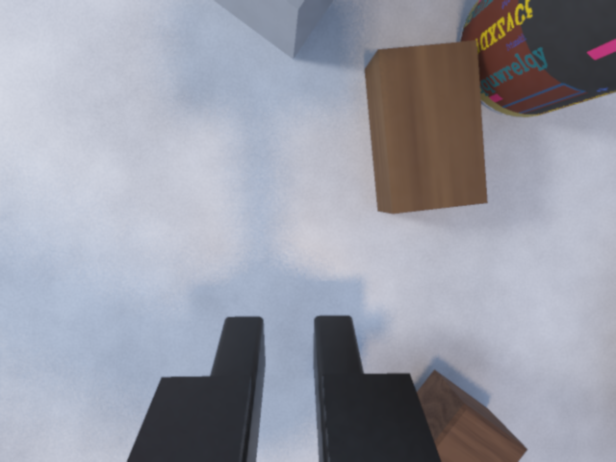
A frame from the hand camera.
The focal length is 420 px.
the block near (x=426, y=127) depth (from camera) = 146 mm
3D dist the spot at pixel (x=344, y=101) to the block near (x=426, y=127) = 37 mm
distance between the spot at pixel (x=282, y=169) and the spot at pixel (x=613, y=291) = 151 mm
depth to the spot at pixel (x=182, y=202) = 165 mm
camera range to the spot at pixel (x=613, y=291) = 181 mm
